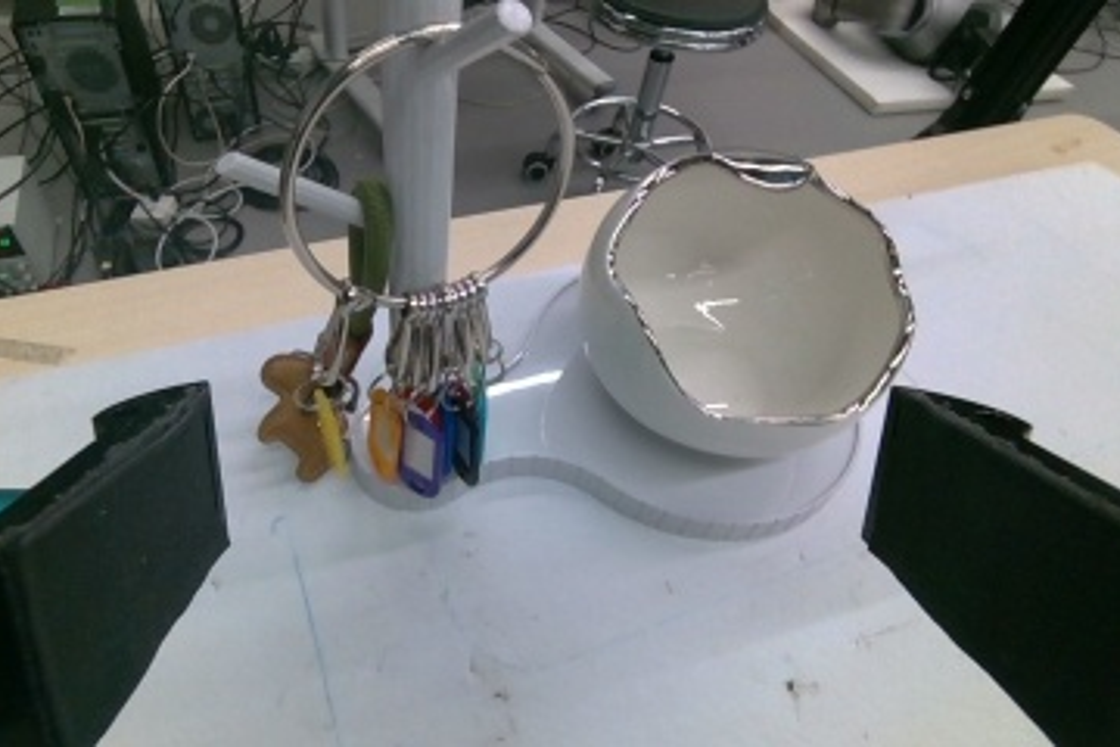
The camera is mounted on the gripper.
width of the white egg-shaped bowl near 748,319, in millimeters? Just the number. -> 135
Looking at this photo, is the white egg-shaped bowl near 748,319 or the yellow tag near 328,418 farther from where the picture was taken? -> white egg-shaped bowl
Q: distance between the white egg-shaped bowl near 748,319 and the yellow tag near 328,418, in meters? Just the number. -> 0.208
